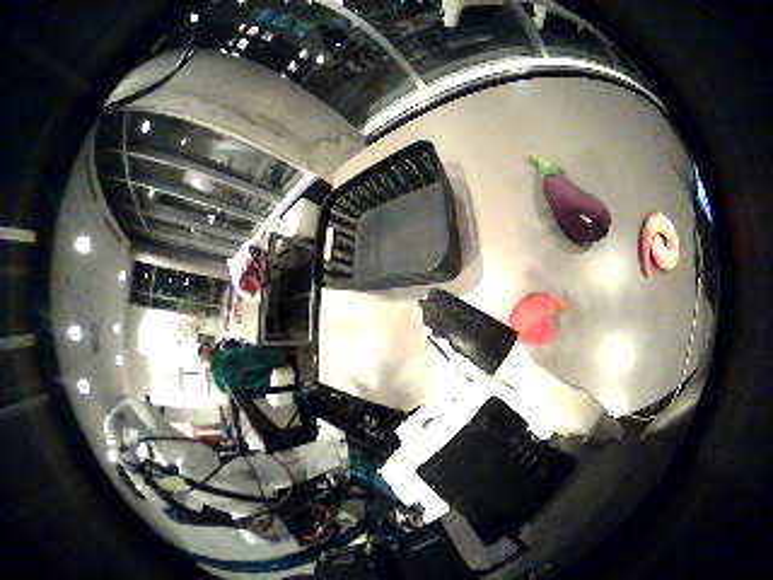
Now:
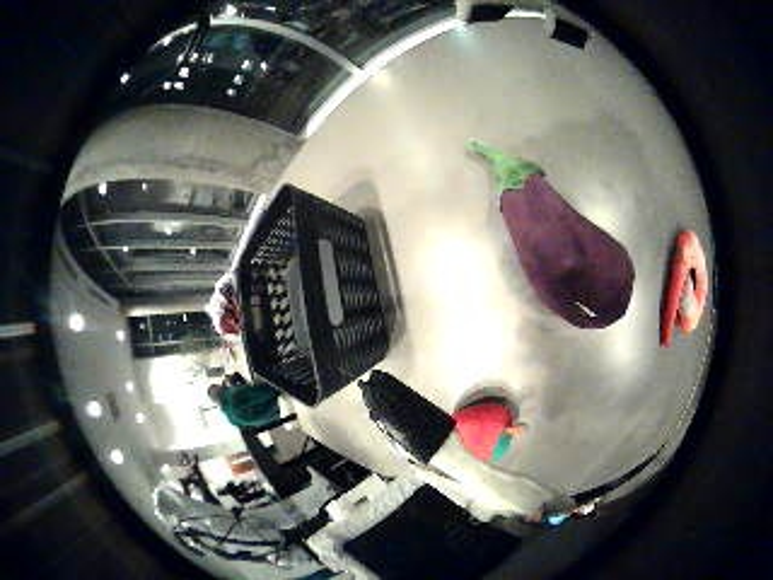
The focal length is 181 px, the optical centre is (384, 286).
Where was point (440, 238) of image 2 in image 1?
[507, 201]
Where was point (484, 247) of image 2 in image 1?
[532, 208]
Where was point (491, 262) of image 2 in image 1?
[536, 215]
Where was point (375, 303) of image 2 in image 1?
[458, 234]
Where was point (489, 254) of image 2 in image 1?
[535, 212]
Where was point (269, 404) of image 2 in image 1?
[262, 374]
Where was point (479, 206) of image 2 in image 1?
[530, 188]
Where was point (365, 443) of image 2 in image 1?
[411, 373]
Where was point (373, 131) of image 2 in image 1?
[461, 135]
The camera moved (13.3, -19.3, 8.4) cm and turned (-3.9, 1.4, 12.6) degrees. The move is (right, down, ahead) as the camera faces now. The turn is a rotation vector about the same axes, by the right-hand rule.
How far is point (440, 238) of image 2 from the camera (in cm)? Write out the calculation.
Match in image 1: (507, 201)
Lens distortion: too large to triangulate
Estimated depth ≈ 22.7 cm
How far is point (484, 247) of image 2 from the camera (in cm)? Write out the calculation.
Match in image 1: (532, 208)
Lens distortion: too large to triangulate
Estimated depth ≈ 19.4 cm
